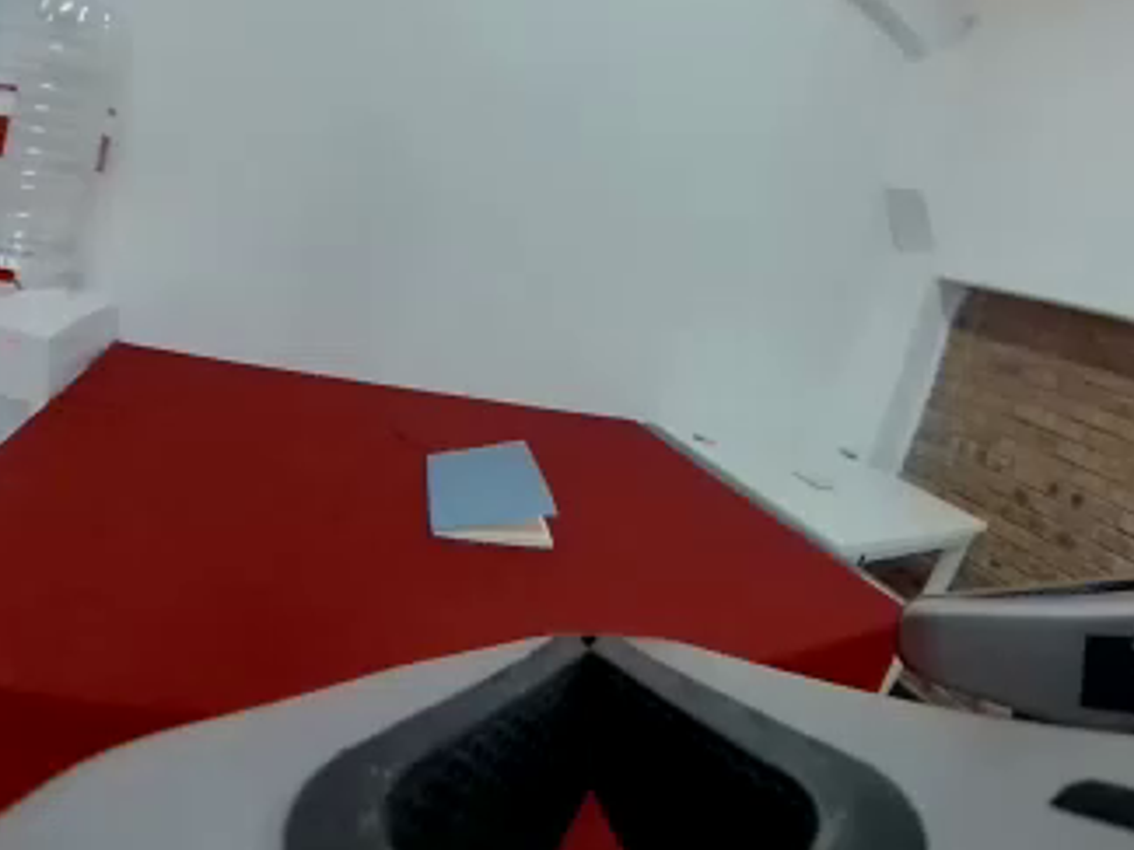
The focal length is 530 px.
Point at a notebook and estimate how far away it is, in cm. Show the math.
Position in the image: (491, 494)
Edge pixels: (428, 494), (551, 494)
Size in the image = 551 - 428 = 123 px
Physical size: about 16.0 cm
Depth = focal length * physical size / size in the image = 530 * 16.0 / 123 = 68.9 cm
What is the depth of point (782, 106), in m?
1.266
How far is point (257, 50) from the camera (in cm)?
77.0
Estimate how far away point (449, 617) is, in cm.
46.6
